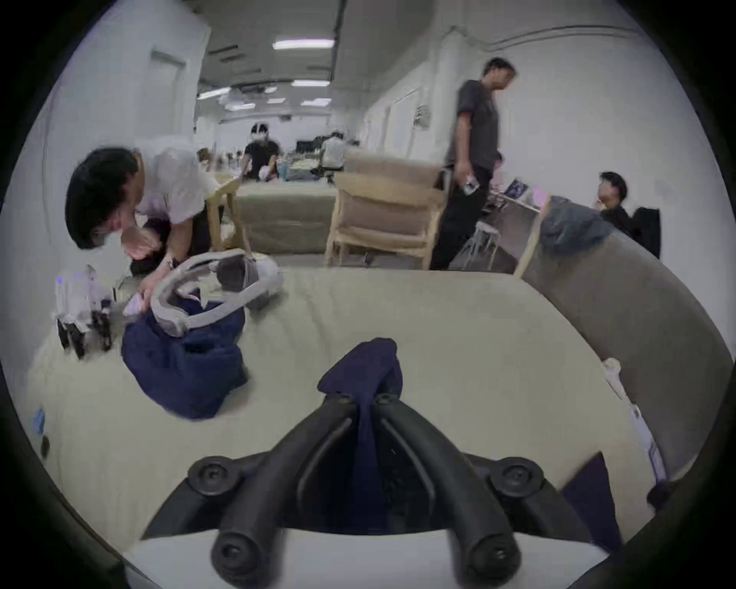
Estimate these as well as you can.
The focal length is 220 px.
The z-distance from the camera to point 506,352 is 0.446 m.
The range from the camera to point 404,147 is 3.613 m.
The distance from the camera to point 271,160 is 2.132 m.
